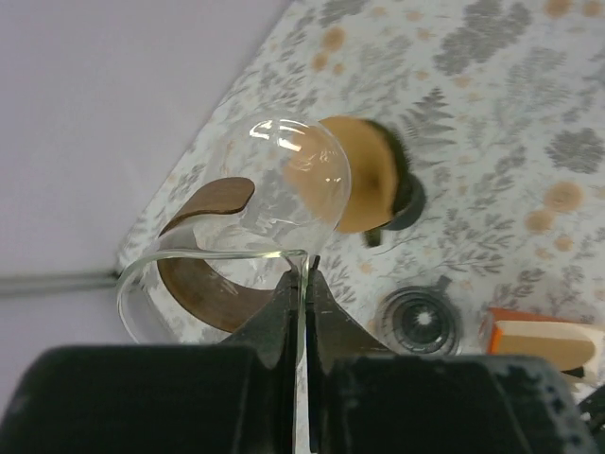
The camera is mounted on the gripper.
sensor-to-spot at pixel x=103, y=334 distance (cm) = 68.8
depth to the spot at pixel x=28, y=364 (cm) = 55.5
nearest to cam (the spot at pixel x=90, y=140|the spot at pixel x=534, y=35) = spot at pixel x=534, y=35
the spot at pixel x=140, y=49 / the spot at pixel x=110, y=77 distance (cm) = 5.8
